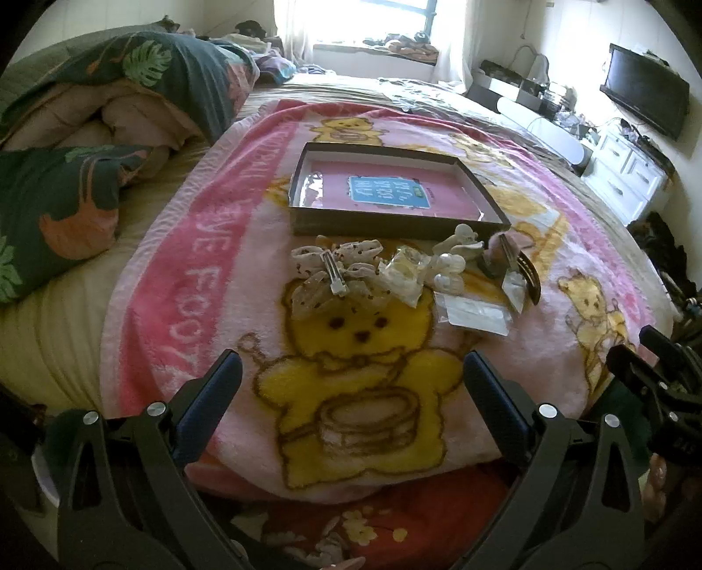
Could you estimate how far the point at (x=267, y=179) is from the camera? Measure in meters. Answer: 0.411 meters.
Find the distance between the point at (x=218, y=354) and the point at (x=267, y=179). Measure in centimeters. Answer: 30.8 centimeters.
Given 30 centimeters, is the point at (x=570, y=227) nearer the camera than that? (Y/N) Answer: N.
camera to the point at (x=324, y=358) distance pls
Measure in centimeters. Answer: 21.7 centimeters.
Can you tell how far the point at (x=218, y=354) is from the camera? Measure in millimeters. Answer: 210 millimeters.
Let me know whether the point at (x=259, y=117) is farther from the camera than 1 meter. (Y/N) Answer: N.
